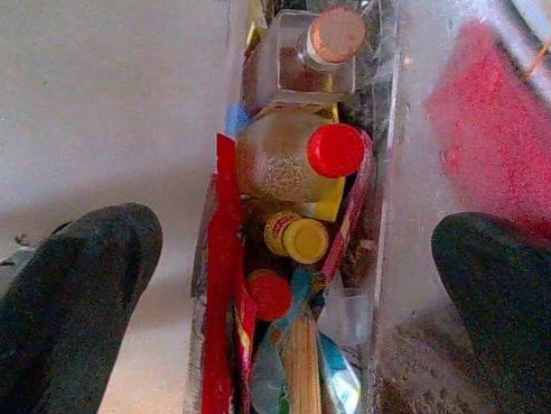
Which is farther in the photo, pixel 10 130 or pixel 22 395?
pixel 10 130

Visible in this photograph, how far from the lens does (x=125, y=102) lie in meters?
0.604

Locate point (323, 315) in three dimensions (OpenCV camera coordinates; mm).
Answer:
(38, 87, 376)

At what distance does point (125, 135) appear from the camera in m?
0.607

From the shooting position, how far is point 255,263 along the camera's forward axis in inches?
14.27

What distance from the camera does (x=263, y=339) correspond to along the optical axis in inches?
13.69

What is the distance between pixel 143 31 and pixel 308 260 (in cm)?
44.6

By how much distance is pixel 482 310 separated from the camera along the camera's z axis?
0.089 meters

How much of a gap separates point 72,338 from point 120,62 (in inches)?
23.65

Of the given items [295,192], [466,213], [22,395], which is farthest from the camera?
[295,192]

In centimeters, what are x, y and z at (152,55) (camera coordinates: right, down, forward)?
(-16.9, -20.8, 60.9)

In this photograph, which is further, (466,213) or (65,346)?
(466,213)

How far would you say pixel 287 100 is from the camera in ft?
1.049

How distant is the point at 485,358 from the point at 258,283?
23.4 centimetres

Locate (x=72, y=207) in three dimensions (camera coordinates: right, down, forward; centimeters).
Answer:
(-27.0, 0.0, 59.7)

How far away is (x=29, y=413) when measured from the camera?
0.190ft

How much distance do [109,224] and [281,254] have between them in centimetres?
26.0

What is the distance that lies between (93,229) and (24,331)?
2.4 centimetres

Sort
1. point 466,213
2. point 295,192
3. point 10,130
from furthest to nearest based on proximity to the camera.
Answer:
point 10,130
point 295,192
point 466,213

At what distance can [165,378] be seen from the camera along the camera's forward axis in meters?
0.648

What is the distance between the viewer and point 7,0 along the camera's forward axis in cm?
55.2

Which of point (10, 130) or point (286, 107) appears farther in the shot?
point (10, 130)

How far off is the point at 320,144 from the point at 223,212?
0.117 metres
